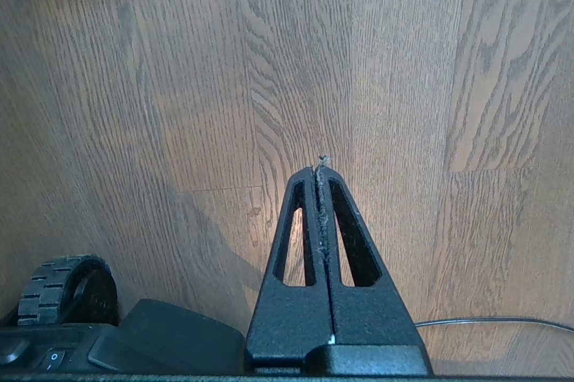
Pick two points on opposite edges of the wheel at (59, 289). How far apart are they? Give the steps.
Actual span ~ 12.2 cm
Edges: (23, 290), (115, 289)
Span in pixels = sqrt((115 - 23)**2 + (290 - 289)**2) = 92 px
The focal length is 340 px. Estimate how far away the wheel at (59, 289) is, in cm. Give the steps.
Distance = focal length * actual span / span in pixels = 340 * 12.2 / 92 = 45.1 cm
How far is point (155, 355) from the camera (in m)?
0.385
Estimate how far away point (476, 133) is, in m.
0.443
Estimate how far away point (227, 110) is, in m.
0.440
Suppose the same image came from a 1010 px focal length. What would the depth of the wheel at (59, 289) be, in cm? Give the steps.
Distance = focal length * actual span / span in pixels = 1010 * 12.2 / 92 = 133.9 cm
